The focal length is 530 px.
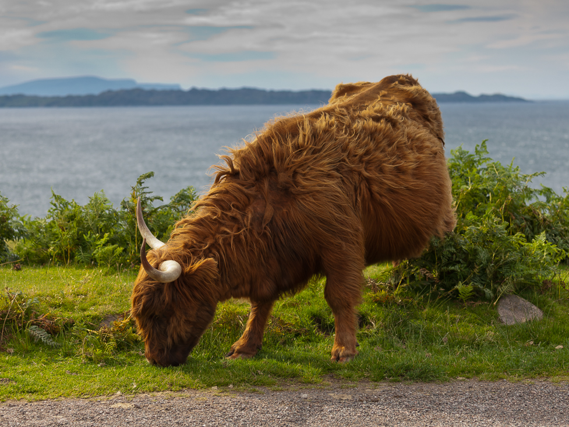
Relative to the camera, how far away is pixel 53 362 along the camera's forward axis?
201 inches

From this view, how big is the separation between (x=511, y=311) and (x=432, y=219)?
168 cm

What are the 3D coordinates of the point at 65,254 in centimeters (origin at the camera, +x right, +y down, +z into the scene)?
(-345, 64, 824)

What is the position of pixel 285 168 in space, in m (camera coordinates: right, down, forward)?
(0.01, -0.44, 5.22)

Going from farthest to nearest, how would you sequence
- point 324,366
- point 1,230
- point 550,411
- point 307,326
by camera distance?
point 1,230 → point 307,326 → point 324,366 → point 550,411

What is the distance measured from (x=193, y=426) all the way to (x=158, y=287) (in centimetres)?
119

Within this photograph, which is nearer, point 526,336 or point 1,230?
point 526,336

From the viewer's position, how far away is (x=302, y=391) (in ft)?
15.3

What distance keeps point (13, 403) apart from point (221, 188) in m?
2.57

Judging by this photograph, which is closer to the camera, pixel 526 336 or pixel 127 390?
pixel 127 390

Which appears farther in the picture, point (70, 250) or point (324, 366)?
point (70, 250)

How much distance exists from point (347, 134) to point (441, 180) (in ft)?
4.43

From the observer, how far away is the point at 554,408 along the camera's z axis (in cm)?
440

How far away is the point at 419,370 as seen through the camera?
5081 millimetres

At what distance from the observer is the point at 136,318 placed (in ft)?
15.2

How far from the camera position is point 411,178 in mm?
5822

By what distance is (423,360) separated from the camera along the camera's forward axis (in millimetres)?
5338

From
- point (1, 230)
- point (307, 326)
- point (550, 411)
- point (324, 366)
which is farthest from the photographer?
point (1, 230)

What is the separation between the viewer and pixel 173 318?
4598 millimetres

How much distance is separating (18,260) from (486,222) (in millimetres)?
6980

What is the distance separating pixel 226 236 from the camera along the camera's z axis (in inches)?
190

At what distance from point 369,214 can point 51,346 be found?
359 cm

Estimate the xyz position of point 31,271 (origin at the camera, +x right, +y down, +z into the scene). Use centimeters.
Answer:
(-367, 84, 756)
